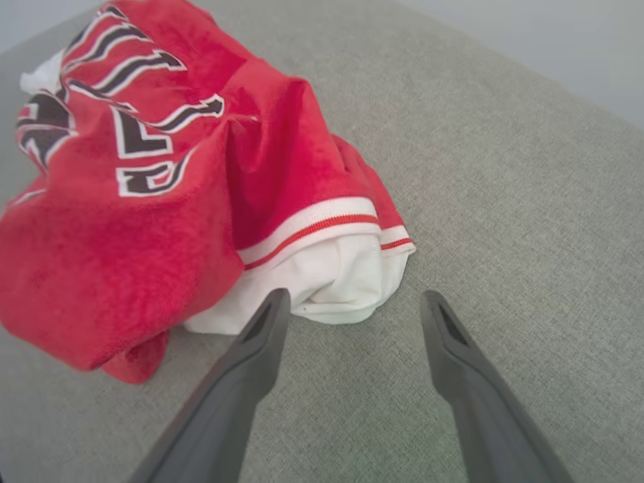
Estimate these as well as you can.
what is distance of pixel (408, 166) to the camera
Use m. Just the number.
0.216
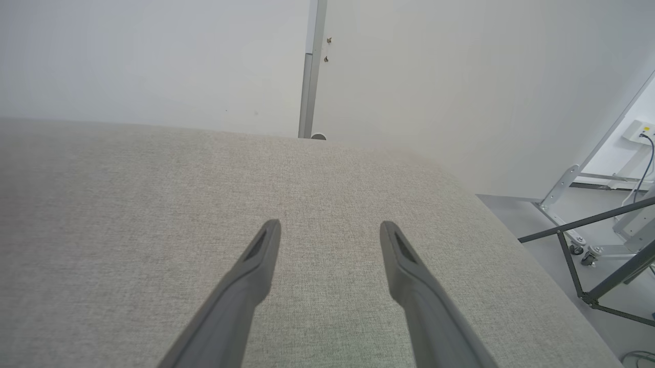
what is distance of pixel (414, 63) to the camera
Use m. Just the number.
0.588
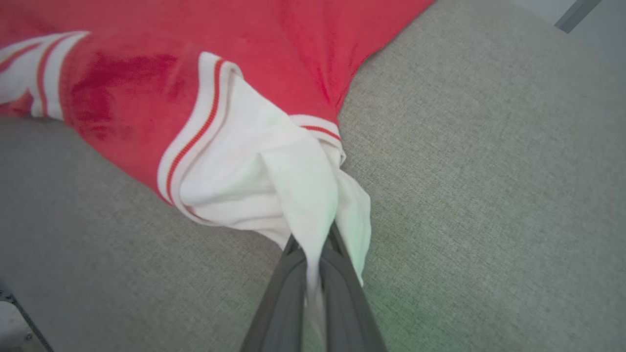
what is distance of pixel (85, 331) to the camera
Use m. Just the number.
0.110
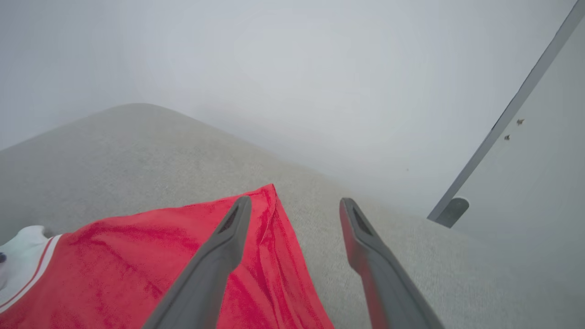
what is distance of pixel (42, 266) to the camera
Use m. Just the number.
0.249
